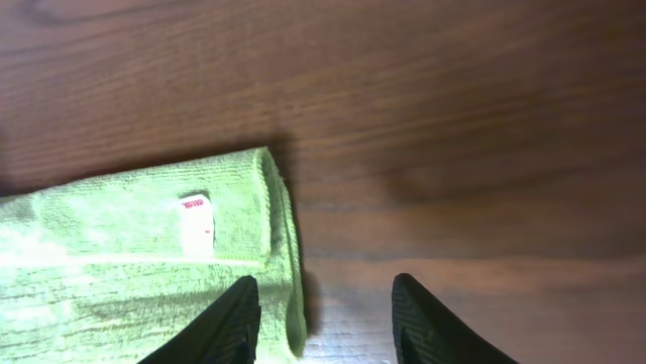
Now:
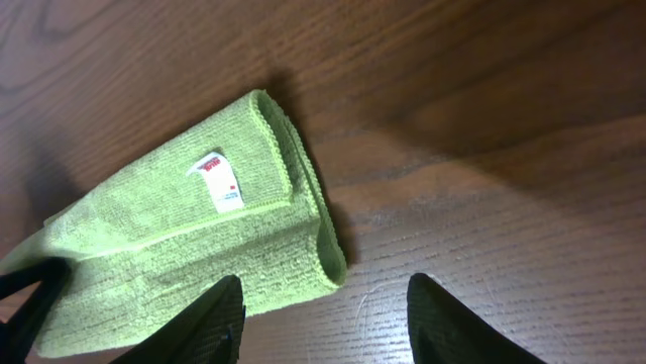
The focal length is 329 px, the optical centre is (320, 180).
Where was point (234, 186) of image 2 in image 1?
[209, 231]
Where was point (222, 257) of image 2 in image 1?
[176, 300]
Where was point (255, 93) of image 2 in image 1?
[260, 152]
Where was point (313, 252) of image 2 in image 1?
[280, 319]
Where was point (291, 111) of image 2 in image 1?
[285, 172]
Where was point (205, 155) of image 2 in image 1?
[191, 194]
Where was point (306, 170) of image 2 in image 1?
[288, 234]
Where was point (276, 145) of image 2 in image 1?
[267, 206]
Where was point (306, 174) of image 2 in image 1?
[287, 238]
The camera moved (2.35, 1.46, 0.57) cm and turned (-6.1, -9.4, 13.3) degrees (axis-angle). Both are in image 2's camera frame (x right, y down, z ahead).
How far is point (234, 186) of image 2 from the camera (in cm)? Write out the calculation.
In image 1: (209, 231)
Lens distortion: small
Without the rotation = (209, 231) rotated by (6.1, 9.4, -13.3) degrees = (277, 211)
Parallax in x = 277 - 234 = 43 px
Pixels from centre = 277 - 320 = -43 px
Depth = (focal length * move right - pixels from centre * move ahead) / parallax = (329 * 2.35 - (-43) * 0.57) / 43 = (773.15 - (-24.51)) / 43 = 797.66 / 43 = 18.6 cm
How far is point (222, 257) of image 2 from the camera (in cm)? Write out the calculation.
In image 1: (176, 300)
Lens distortion: small
Without the rotation = (176, 300) rotated by (6.1, 9.4, -13.3) degrees = (264, 278)
Parallax in x = 264 - 222 = 42 px
Pixels from centre = 264 - 320 = -56 px
Depth = (focal length * move right - pixels from centre * move ahead) / parallax = (329 * 2.35 - (-56) * 0.57) / 42 = (773.15 - (-31.92)) / 42 = 805.07 / 42 = 19.2 cm
